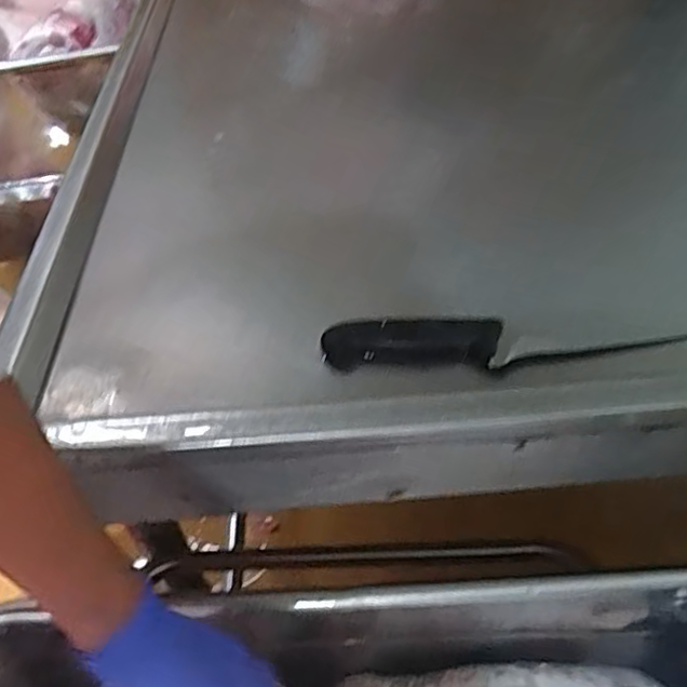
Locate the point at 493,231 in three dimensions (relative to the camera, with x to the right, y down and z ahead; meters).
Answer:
(0.324, -0.242, 1.432)

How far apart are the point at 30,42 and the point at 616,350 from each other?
1252mm

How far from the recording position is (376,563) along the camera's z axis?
24.49 inches

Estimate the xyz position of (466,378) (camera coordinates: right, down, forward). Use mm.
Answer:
(88, 25, 475)

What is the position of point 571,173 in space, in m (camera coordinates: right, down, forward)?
(0.401, -0.298, 1.154)

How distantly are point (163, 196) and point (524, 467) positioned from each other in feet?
5.653

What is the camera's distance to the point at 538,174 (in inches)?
47.75

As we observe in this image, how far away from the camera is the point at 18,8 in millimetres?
1644

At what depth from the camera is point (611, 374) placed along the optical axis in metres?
0.461

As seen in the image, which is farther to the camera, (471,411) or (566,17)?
(566,17)

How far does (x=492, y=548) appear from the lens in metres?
0.617

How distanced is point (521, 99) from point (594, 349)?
752 millimetres

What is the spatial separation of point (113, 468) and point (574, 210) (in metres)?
0.982

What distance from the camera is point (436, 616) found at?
1.763 feet

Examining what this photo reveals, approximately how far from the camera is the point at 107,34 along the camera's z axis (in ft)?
4.432

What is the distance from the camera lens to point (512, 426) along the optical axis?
438 mm

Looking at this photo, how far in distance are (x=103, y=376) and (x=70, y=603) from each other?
196mm

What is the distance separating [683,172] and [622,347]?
60.1cm

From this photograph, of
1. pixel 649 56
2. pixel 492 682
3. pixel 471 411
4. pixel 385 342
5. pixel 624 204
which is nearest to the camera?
pixel 471 411

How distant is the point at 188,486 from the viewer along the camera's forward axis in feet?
1.585

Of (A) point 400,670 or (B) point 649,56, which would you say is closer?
(A) point 400,670

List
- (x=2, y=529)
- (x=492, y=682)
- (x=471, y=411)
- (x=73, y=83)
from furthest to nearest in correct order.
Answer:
(x=73, y=83) → (x=492, y=682) → (x=471, y=411) → (x=2, y=529)

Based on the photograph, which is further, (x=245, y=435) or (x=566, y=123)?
(x=566, y=123)
